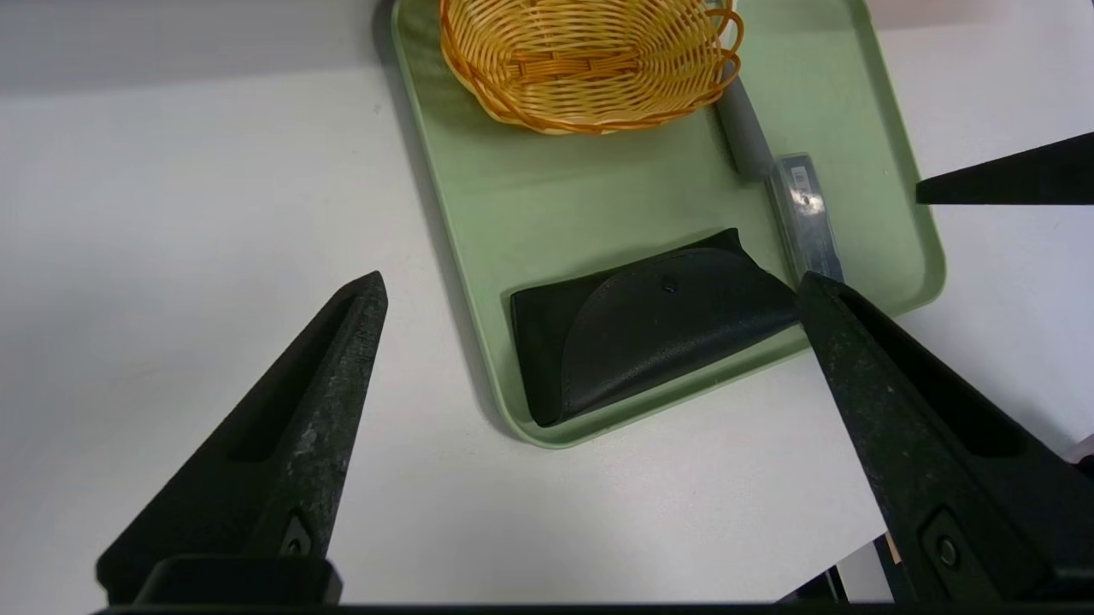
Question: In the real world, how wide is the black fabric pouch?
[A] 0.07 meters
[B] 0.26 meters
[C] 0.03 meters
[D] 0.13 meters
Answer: A

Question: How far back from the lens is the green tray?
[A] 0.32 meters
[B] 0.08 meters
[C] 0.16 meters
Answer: A

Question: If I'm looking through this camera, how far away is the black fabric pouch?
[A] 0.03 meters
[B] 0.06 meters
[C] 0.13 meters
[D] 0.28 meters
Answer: D

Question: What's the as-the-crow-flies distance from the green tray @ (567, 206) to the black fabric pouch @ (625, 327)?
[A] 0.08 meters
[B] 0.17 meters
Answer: A

